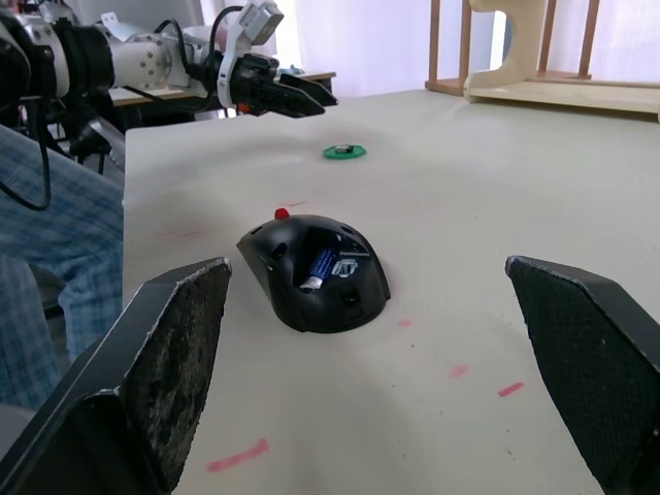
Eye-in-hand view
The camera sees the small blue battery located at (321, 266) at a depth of 21 centimetres.
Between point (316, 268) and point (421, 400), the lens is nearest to point (421, 400).
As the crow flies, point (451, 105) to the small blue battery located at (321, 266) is 58 centimetres.
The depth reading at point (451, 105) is 69 centimetres.
